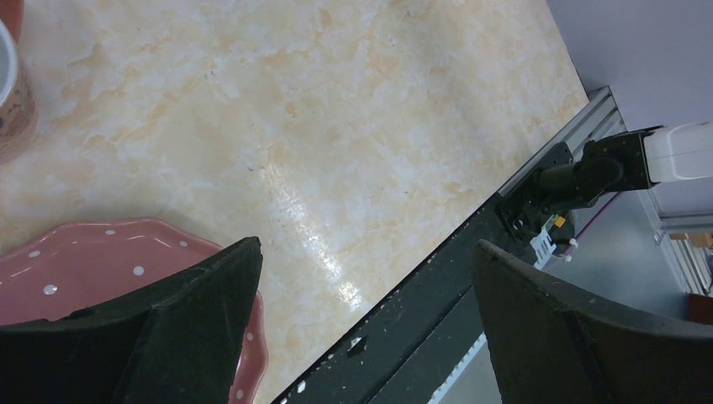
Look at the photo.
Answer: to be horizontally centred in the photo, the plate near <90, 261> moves right.
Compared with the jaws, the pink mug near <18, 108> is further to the left in the image.
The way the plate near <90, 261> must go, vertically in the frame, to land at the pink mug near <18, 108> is up.
